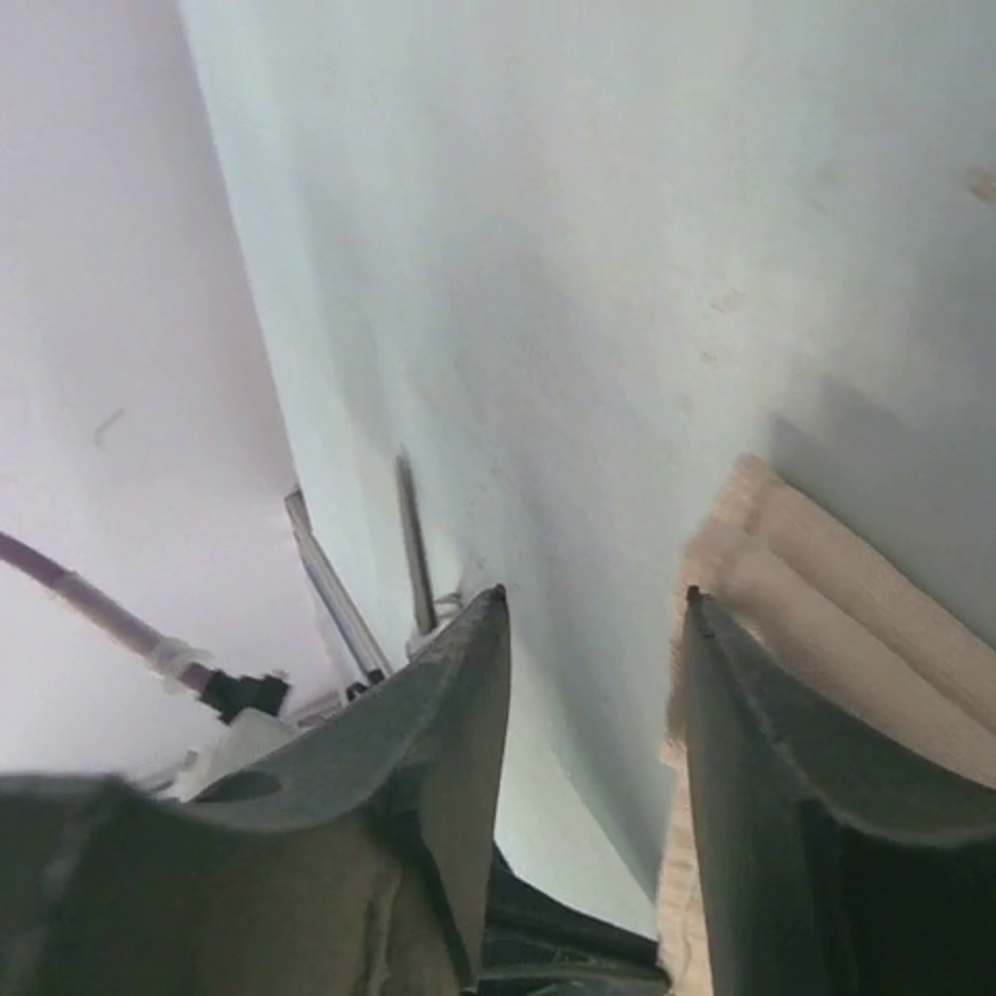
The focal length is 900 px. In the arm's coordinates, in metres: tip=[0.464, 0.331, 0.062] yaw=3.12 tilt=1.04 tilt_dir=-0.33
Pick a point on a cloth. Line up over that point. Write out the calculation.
Cloth: at (870, 642)
Going straight down, the gripper lands at: (737, 541)
Offset right in the picture: about 0.028 m
Offset up in the picture: about -0.005 m
Picture right, in the arm's axes = (cos(yaw), sin(yaw)) = (cos(3.12), sin(3.12)) = (-1.000, 0.022)
Picture up, in the arm's axes = (-sin(yaw), cos(yaw)) = (-0.022, -1.000)
Move = offset right * picture right + offset up * picture up = 0.028 * (-1.000, 0.022) + (-0.005) * (-0.022, -1.000) = (-0.028, 0.006) m
New position = tip + move = (0.464, 0.331) + (-0.028, 0.006) = (0.436, 0.337) m
Distance to move = sqrt((-0.028)^2 + 0.006^2) = 0.029 m
Lined up already (within 0.02 m)? 0.029 >= 0.02, so no
